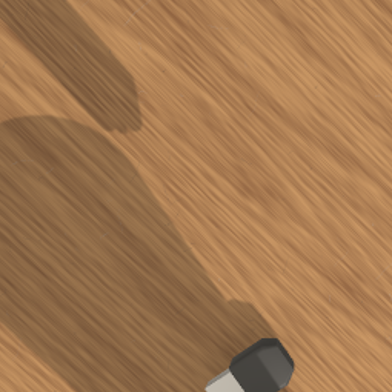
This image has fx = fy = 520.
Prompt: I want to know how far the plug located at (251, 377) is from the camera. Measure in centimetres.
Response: 22.9 centimetres

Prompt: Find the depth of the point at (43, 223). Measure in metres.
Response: 0.263 metres

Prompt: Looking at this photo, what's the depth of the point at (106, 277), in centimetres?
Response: 25.8 centimetres

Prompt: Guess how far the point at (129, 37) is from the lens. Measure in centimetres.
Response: 25.2 centimetres

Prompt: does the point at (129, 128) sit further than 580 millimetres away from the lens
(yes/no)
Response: no

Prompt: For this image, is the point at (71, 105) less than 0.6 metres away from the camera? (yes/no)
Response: yes

